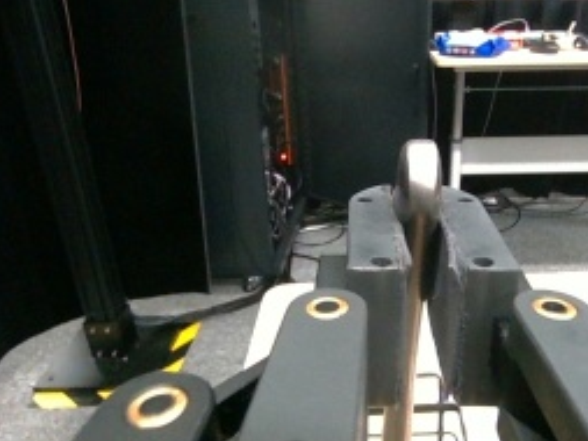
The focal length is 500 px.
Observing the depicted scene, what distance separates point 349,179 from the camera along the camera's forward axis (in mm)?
1926

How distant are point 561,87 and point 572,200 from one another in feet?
1.807

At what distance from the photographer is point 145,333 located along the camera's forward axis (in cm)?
150.6

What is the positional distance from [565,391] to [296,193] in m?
1.974

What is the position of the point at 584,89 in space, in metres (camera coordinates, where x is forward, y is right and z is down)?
(1.801, 1.126, -0.509)

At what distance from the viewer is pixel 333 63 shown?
177.5 centimetres

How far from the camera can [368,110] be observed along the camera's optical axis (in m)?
1.731

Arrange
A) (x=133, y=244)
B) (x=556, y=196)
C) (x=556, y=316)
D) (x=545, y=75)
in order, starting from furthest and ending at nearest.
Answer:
(x=556, y=196) → (x=545, y=75) → (x=133, y=244) → (x=556, y=316)

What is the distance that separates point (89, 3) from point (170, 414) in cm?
128.8

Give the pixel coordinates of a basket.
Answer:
(438,437)

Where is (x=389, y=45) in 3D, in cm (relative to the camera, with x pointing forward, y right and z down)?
(156.2, 30.6, -56.1)

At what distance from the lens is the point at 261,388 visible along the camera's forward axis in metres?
0.058

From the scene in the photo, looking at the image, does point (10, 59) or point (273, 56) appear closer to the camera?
point (10, 59)

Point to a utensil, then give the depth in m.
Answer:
(417, 189), 0.092 m

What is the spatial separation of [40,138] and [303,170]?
106.6cm

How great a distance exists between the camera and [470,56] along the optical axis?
52.27 inches

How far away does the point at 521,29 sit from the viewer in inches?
67.03

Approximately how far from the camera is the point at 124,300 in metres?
1.423

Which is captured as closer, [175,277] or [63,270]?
[63,270]
